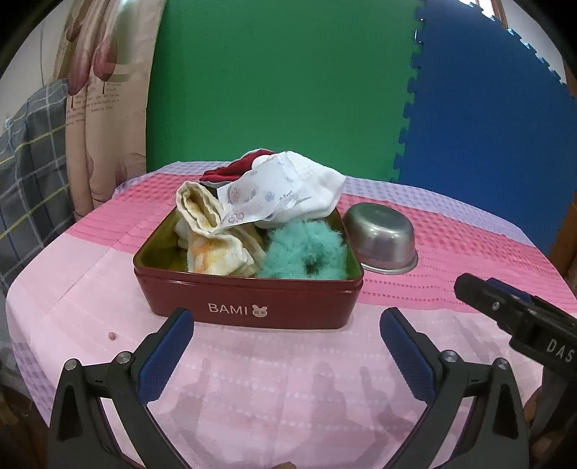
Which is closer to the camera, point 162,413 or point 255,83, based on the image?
point 162,413

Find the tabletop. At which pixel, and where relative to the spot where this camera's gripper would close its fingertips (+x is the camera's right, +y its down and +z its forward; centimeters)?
(252, 390), offset (-2.2, 5.8, -1.0)

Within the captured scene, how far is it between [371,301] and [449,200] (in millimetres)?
544

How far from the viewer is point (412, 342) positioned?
7.6cm

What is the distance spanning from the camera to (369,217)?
0.836 ft

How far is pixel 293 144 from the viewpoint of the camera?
0.545 metres

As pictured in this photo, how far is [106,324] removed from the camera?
13.7 centimetres

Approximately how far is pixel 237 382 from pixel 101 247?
9.99 inches

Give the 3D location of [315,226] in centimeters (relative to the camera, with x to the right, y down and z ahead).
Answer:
(2.3, -1.7, 18.4)

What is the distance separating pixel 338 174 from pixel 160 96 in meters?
0.661

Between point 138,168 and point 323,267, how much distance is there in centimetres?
66.2

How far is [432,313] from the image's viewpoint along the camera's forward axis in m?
0.187

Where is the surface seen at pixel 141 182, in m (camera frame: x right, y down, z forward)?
(-0.344, -0.150, 0.424)

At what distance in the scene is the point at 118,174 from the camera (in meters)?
0.483

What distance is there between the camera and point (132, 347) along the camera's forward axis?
0.419 ft

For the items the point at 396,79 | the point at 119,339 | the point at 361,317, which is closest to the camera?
the point at 119,339

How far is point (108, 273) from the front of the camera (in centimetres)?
18.7

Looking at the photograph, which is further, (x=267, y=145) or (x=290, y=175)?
(x=267, y=145)
